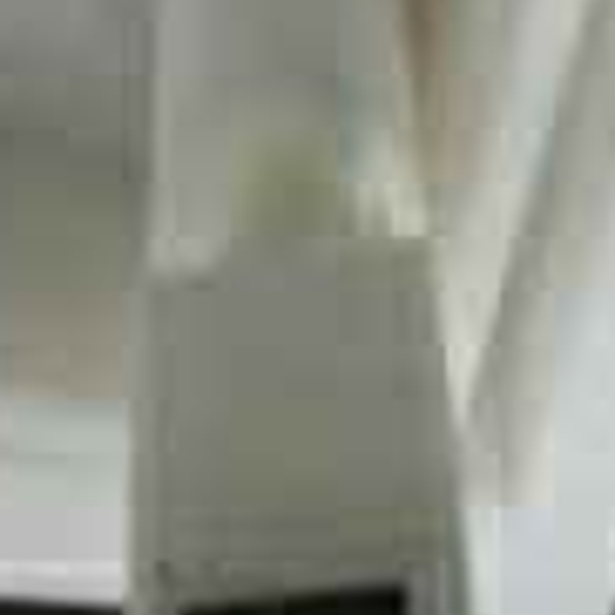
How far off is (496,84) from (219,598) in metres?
0.058

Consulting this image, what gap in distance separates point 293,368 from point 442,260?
5.4 centimetres

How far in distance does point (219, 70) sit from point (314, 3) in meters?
0.011

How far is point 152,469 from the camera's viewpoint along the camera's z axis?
82 millimetres

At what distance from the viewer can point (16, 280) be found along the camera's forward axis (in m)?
0.141

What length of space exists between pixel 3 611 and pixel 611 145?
0.465ft

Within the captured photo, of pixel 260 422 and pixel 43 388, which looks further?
pixel 43 388

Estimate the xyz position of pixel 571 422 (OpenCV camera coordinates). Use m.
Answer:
(0.034, 0.008, 0.139)

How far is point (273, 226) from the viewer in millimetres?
91

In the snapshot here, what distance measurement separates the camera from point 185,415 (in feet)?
0.271

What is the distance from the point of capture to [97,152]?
0.149 m

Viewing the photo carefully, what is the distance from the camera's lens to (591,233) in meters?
0.123

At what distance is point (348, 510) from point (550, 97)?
0.171 feet

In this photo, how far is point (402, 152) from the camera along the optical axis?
0.099 meters

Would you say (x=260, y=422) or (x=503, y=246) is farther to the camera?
(x=503, y=246)

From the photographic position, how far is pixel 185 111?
97 mm

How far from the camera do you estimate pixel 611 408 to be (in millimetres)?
138

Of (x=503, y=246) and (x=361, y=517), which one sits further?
(x=503, y=246)

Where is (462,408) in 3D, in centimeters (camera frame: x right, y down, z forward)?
(2.0, 0.7, 14.2)

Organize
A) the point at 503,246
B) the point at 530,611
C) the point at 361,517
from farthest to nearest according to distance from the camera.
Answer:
1. the point at 530,611
2. the point at 503,246
3. the point at 361,517

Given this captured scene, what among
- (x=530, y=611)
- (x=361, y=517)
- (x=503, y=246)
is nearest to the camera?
(x=361, y=517)

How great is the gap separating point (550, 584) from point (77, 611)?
0.327ft

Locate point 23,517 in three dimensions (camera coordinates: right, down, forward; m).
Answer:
(-0.039, 0.016, 0.145)
